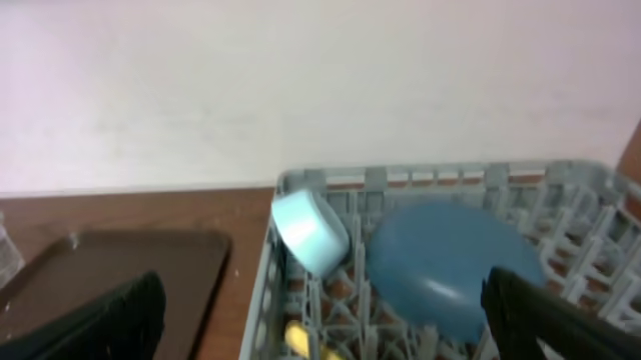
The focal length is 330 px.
From this vantage point, how far off is pixel (366, 274)?
(A) 400 mm
(B) 188 mm
=> A
Judging by depth only, is pixel (219, 330) nearer to the viewer than pixel (254, 329)?
(A) No
(B) Yes
=> A
How far into the scene is pixel (143, 113), counting from the camera?
(A) 1162 mm
(B) 571 mm
=> B
Pixel (331, 44) — depth?
(A) 867 mm
(B) 298 mm
(C) 175 mm
(D) 508 mm
=> D
In this picture, how far from the camera is pixel (438, 309)?
(A) 31 mm
(B) 144 mm
(C) 67 mm
(D) 310 mm
=> D
